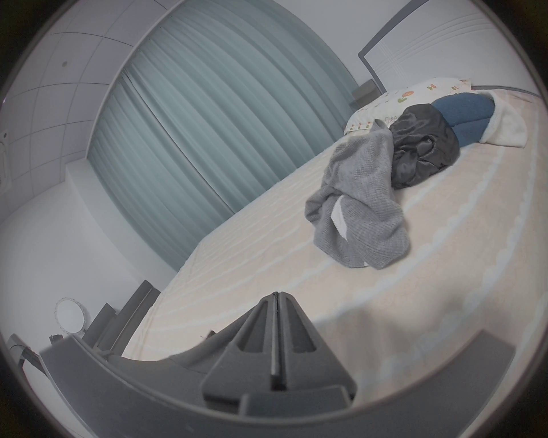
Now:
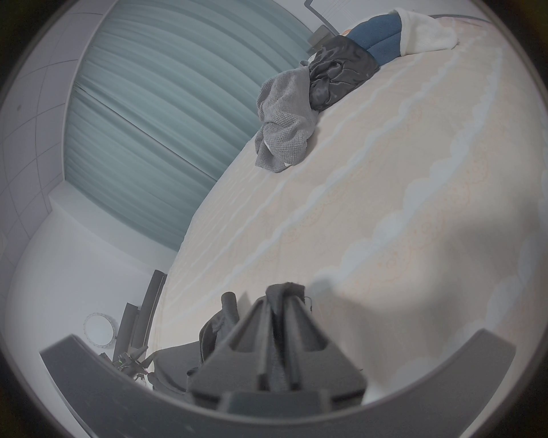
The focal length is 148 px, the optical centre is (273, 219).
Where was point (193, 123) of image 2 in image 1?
[226, 150]
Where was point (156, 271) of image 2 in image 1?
[145, 282]
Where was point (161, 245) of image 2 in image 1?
[160, 257]
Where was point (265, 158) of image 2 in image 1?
[331, 241]
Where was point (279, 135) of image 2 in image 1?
[376, 231]
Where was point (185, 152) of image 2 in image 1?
[210, 176]
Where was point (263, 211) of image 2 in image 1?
[330, 326]
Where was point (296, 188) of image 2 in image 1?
[392, 317]
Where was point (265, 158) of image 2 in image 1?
[331, 239]
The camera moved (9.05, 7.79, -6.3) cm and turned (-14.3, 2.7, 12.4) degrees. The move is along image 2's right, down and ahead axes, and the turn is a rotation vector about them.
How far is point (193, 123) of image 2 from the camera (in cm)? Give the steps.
Same point in image 1: (226, 150)
Lens distortion: too large to triangulate
Depth ≈ 112.5 cm
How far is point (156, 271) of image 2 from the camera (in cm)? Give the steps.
Same point in image 1: (145, 282)
Lens distortion: too large to triangulate
Depth ≈ 181.6 cm
